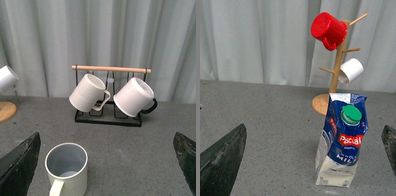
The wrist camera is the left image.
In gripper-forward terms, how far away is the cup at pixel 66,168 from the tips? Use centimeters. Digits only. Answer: 17.7
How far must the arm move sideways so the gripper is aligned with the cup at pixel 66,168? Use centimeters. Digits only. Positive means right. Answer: -6.6
